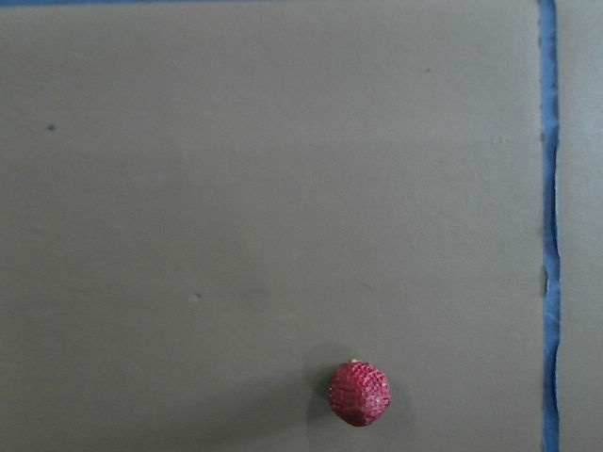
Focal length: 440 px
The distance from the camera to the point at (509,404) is 0.246 m.
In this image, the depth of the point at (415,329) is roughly 0.241 m.
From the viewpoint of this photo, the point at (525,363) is 0.245 m away.
